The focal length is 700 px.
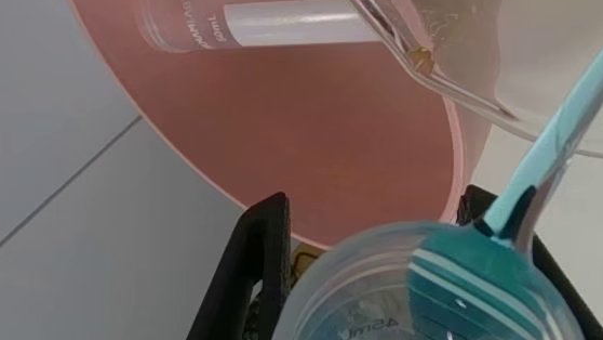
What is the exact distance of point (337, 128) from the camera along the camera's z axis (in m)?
0.27

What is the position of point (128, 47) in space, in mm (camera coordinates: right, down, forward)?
(-62, -43, 258)

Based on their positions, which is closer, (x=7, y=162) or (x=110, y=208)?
(x=7, y=162)

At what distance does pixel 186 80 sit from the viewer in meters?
0.27

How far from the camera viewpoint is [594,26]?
0.734 feet

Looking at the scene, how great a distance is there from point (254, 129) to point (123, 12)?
2.49 inches

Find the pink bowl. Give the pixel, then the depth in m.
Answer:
(307, 127), 0.274 m

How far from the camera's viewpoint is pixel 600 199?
27.2 cm

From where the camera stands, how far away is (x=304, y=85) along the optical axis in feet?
0.91

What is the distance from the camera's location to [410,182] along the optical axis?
9.44 inches

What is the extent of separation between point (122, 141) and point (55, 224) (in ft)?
0.21

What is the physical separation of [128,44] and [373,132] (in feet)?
0.31

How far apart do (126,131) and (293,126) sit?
18.4 centimetres

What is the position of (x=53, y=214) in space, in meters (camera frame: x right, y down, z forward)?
(-0.143, 0.027, 0.407)

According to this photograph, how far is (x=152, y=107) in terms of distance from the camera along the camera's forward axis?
10.52 inches

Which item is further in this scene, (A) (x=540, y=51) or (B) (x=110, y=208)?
(B) (x=110, y=208)

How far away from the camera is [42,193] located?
0.39 meters

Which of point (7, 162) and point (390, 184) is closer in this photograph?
point (390, 184)
